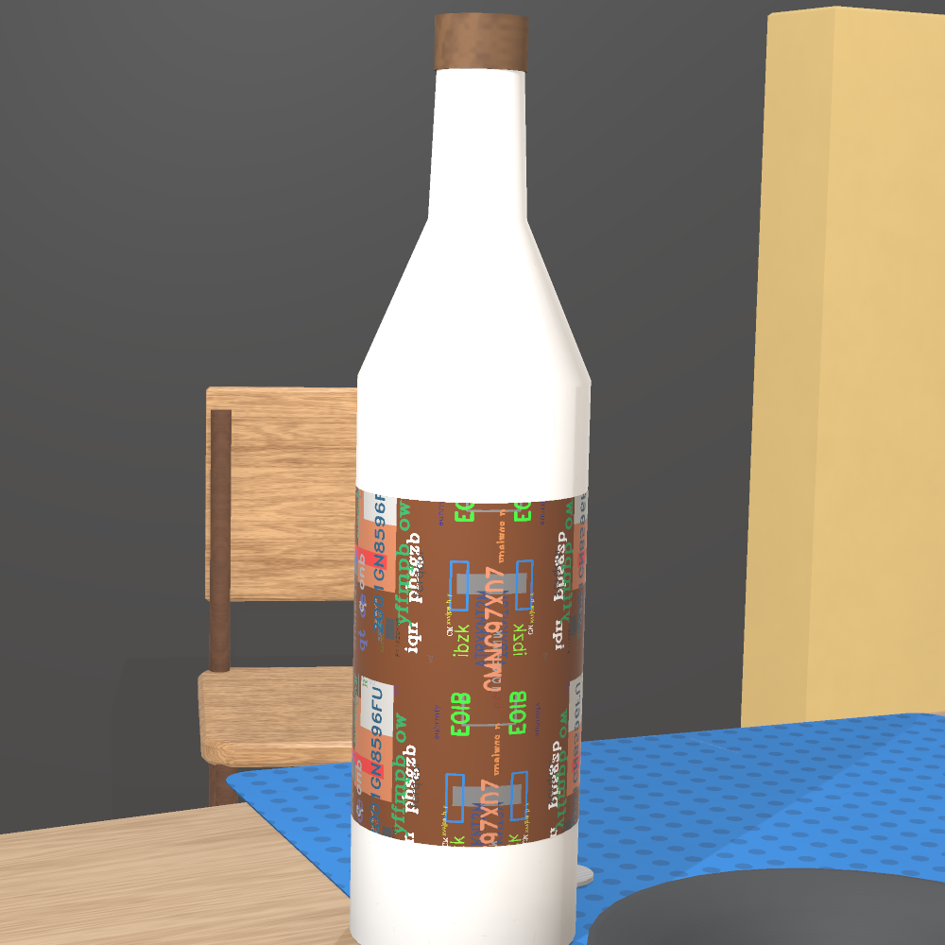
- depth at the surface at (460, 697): 66.0 centimeters
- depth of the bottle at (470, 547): 65.4 centimeters
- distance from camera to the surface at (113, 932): 70.0 centimeters
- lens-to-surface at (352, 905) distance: 69.7 centimeters
